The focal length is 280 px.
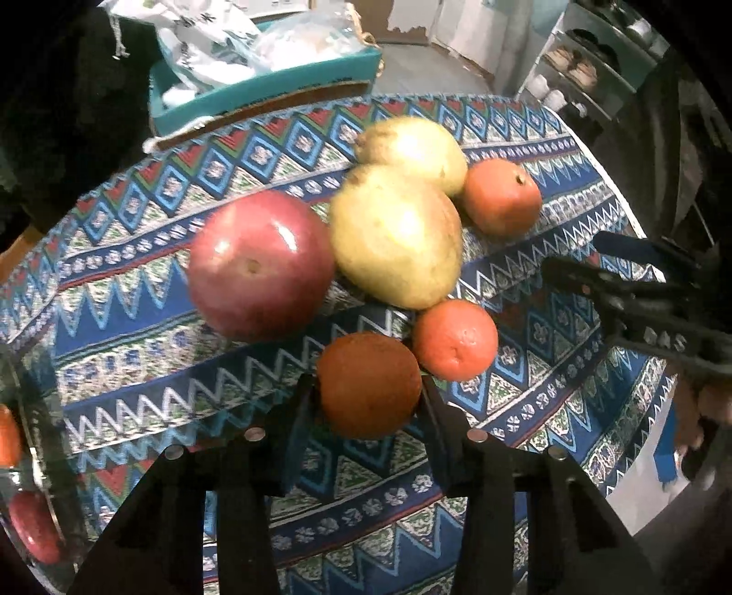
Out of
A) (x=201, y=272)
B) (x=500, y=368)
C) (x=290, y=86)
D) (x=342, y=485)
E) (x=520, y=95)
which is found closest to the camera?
(x=201, y=272)

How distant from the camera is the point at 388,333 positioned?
167mm

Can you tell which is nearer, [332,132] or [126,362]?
[126,362]

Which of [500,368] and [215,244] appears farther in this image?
[500,368]

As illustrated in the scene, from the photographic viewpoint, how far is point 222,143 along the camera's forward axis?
0.17 m

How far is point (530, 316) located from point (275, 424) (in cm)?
18.8

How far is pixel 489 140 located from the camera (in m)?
0.23

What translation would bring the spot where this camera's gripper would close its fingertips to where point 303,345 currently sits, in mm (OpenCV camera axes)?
(-34, -14, 25)

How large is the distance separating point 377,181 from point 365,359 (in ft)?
0.27

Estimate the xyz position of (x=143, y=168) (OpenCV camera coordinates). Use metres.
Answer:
(-0.176, -0.112, 0.151)

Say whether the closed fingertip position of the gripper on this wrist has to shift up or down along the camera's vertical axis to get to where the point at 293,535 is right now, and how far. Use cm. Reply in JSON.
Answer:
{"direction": "down", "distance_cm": 9.0}

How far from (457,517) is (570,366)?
13.9 cm

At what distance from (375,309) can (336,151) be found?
127 millimetres

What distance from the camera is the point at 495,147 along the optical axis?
0.23m

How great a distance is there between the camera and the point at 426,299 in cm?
13.9

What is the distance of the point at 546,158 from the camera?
24.1cm

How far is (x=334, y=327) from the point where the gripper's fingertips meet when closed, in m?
0.04

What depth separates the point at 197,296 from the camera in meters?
0.10

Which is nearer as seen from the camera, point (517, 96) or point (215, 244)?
point (215, 244)

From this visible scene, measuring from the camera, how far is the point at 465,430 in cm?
7.5

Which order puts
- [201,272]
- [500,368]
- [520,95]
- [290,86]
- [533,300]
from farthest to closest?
[520,95]
[290,86]
[533,300]
[500,368]
[201,272]

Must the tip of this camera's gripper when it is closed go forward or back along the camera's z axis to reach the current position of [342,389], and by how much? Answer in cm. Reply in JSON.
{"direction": "back", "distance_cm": 3.3}

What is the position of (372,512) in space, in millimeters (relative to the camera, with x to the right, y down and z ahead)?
(5, 114, 126)

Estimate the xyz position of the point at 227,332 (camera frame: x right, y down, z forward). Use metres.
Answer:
(-0.060, 0.011, 0.113)

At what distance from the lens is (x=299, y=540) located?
0.370ft

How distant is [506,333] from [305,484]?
0.16 metres
